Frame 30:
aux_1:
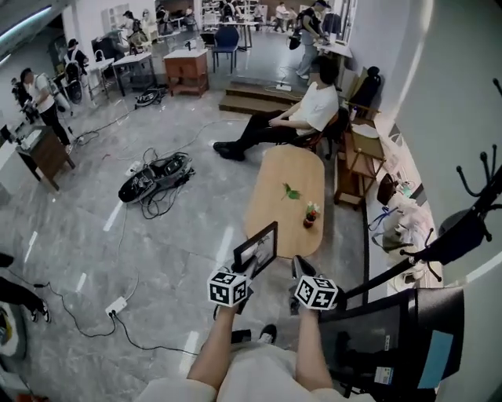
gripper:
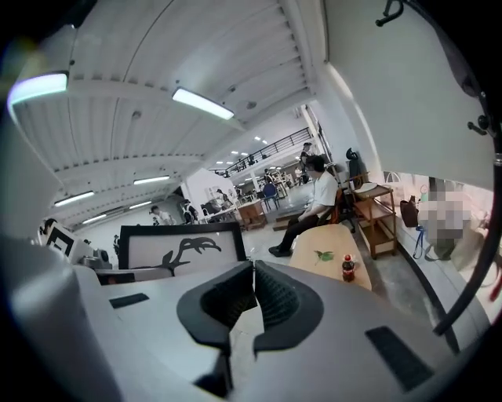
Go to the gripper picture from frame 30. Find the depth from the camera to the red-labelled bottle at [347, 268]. 0.47 meters
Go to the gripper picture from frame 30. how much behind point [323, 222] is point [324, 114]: 0.99 meters
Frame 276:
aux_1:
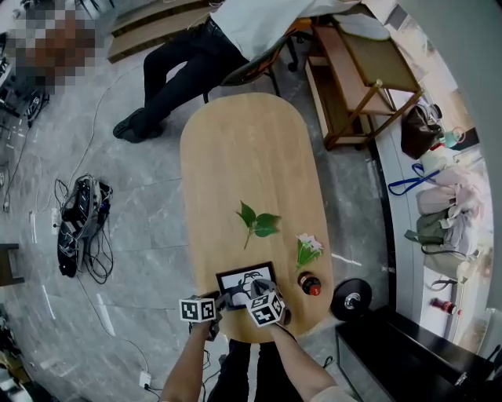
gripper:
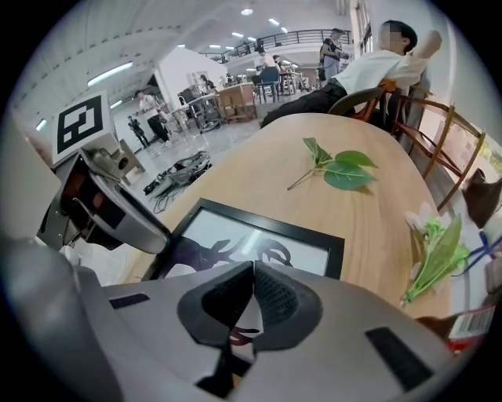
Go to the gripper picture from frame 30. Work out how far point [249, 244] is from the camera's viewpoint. 2.69 meters
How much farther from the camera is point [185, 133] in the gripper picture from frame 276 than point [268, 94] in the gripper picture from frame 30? 0.85 meters
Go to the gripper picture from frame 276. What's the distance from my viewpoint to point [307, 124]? 0.37 meters
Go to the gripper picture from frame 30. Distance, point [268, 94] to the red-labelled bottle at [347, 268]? 3.29 meters
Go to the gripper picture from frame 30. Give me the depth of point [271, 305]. 0.07 meters
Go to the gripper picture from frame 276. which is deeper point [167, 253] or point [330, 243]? point [167, 253]
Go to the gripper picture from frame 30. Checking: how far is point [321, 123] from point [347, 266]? 4.07 meters
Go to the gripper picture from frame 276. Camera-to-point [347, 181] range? 0.16 meters
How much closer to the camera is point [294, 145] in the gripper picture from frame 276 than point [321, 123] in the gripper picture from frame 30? 2.69 meters
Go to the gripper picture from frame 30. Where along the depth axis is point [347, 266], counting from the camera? 0.48 meters
